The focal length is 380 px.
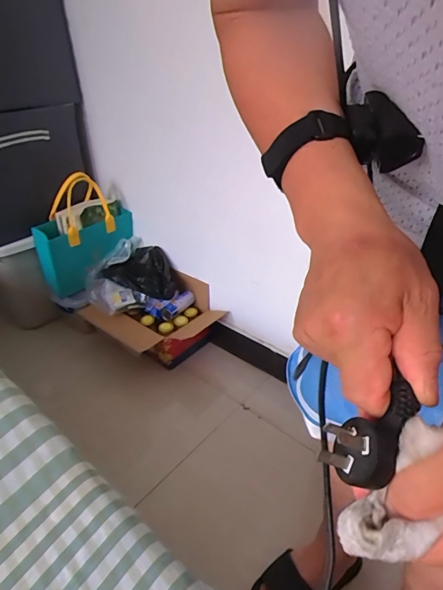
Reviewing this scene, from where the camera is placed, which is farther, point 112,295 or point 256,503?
point 112,295

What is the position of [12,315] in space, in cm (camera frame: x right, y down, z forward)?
(-85.8, 8.3, 156.9)

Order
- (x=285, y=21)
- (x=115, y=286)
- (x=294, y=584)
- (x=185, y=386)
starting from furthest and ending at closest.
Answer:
(x=115, y=286), (x=185, y=386), (x=294, y=584), (x=285, y=21)

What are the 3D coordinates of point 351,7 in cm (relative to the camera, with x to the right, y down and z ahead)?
(7.5, -16.6, 22.1)

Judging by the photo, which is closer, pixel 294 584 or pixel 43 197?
pixel 294 584

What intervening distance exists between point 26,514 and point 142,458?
616 mm

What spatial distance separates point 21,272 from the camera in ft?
4.679

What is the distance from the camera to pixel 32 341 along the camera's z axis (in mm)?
1534

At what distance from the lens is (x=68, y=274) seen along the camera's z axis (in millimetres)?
1418

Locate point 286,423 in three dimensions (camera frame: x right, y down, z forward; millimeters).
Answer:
(198, 388, 1156)

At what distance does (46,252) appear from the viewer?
133.9 cm

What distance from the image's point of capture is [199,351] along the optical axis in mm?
1375

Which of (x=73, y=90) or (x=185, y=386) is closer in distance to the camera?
(x=185, y=386)

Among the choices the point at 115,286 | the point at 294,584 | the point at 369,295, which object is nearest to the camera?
the point at 369,295

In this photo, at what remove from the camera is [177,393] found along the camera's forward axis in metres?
1.277

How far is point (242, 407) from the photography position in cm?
121.1

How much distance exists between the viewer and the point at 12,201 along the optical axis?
4.616ft

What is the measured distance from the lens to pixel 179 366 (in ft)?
4.402

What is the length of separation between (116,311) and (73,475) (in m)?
0.873

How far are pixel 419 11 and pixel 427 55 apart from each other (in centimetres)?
2.0

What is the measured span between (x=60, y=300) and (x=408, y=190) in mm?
1364

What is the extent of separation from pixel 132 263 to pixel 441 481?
1.388m

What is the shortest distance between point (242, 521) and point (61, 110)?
1.475 m
